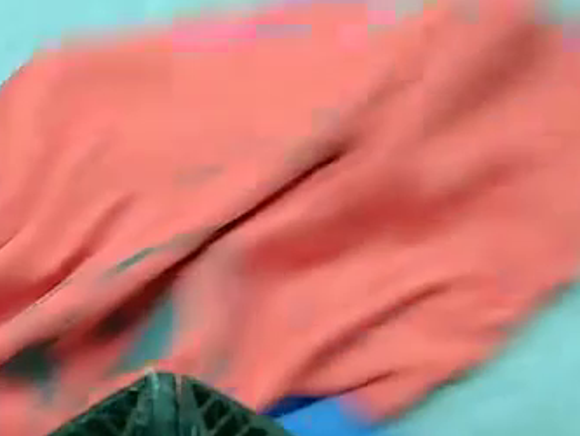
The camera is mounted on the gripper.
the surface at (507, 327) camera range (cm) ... 29.4
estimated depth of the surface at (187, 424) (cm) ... 11.5
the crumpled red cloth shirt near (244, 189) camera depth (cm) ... 29.0
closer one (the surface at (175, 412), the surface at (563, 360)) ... surface at (175, 412)
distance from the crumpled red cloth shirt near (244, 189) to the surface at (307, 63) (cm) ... 6.5
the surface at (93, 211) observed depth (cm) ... 29.6
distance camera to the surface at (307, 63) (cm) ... 32.4
